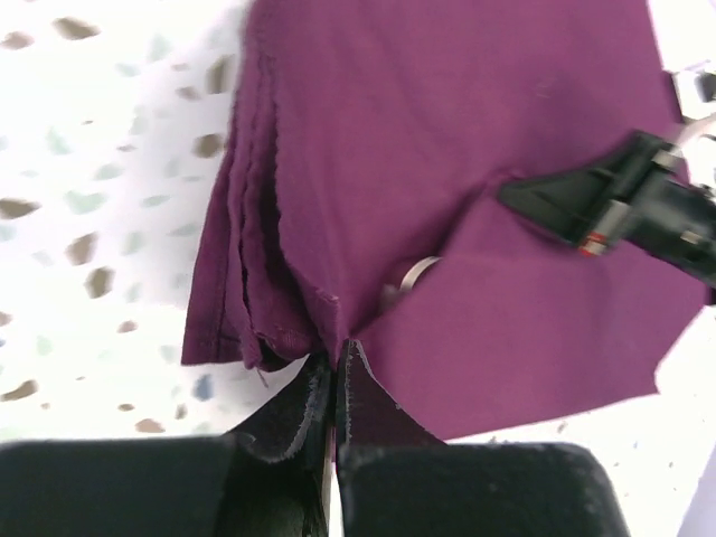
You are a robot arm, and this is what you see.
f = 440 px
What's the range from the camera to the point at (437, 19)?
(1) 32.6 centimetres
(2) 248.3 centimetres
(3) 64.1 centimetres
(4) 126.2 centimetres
(1)
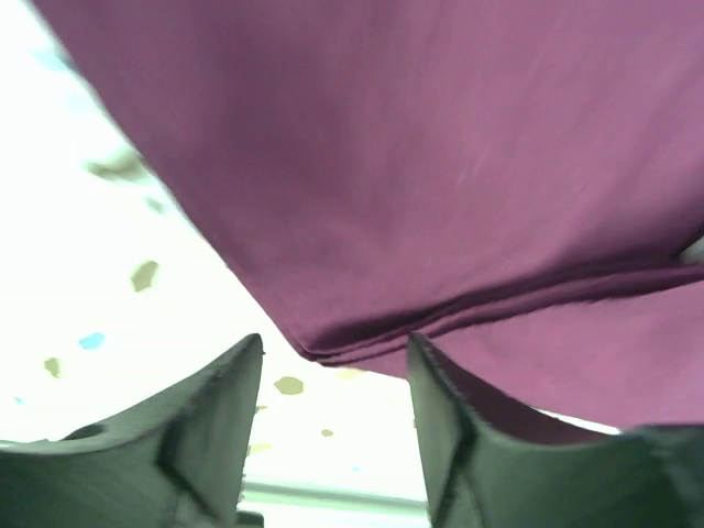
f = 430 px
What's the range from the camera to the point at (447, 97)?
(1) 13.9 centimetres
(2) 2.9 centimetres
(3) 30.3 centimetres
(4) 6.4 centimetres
(1)
